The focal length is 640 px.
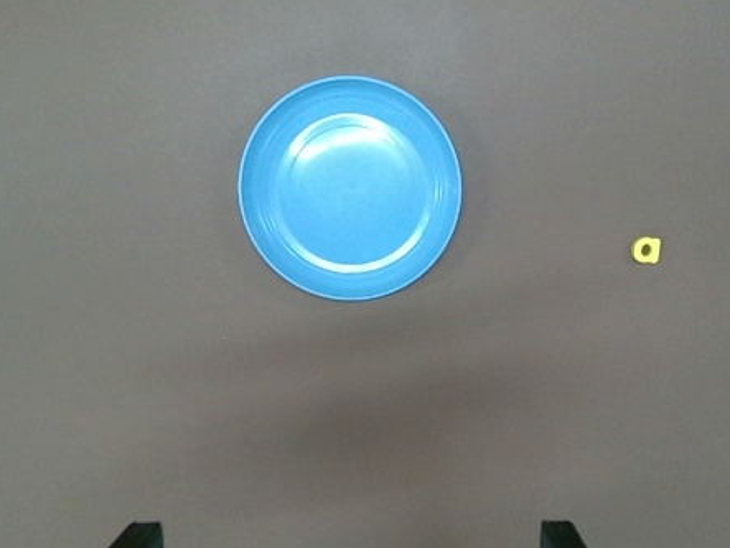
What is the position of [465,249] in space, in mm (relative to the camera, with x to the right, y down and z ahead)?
(95, -23, 602)

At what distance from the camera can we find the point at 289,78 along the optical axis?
579 millimetres

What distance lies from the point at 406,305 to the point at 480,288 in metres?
0.07

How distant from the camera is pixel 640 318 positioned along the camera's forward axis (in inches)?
24.09

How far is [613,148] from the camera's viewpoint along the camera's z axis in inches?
23.07

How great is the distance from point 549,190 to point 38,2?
48.2 cm

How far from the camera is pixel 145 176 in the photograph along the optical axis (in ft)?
1.95

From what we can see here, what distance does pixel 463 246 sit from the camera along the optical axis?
60.2 cm

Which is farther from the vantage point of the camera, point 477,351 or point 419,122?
point 477,351

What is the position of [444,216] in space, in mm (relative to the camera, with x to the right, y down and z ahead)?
(72, -52, 581)

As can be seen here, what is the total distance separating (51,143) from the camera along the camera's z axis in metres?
0.59

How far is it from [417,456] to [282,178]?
0.994ft

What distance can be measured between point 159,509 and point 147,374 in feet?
0.47

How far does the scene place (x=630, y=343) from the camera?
2.020 ft

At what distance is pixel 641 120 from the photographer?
58.2 cm

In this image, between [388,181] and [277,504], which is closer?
[388,181]

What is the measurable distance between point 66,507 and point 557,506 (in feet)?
1.64

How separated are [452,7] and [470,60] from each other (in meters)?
0.05

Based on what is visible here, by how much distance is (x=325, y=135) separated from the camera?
582 mm

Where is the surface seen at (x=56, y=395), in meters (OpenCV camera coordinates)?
(-0.298, 0.119, 0.627)

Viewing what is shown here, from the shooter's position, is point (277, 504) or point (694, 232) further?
point (277, 504)
